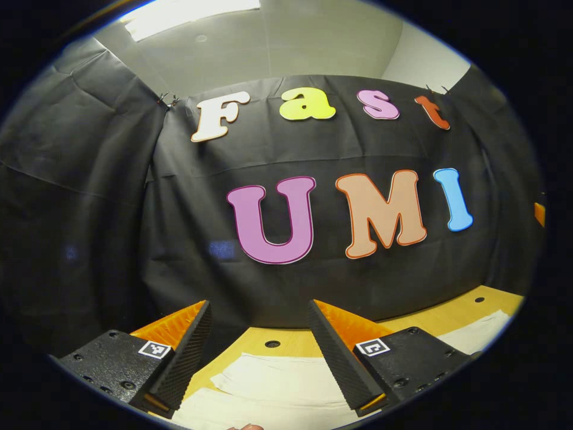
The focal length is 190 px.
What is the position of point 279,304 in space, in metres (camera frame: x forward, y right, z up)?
(0.603, -0.015, -0.356)

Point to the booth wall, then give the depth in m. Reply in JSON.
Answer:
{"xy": [213, 197], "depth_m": 0.651}

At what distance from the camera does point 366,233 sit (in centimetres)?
59.2

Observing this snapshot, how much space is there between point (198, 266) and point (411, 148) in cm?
100.6

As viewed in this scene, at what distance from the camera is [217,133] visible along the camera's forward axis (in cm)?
71.0

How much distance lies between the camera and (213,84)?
0.828 meters

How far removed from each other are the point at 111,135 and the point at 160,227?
50.6cm

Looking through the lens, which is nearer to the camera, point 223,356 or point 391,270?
point 223,356

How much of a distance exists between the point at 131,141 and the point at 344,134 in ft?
2.895

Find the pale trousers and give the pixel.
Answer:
[279, 381]

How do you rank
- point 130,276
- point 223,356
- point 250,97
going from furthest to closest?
point 250,97 > point 130,276 > point 223,356

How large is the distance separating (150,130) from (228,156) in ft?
1.586

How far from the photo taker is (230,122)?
716 mm

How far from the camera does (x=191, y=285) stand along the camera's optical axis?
2.030ft

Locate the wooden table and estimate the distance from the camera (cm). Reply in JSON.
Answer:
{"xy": [290, 341], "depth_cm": 51.4}

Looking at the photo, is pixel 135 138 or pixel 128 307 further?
pixel 135 138

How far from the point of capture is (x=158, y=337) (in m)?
0.065

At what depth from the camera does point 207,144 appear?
69.4cm

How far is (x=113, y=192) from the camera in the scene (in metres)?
0.488

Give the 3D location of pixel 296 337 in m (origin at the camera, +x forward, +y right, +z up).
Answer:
(0.545, 0.054, -0.483)
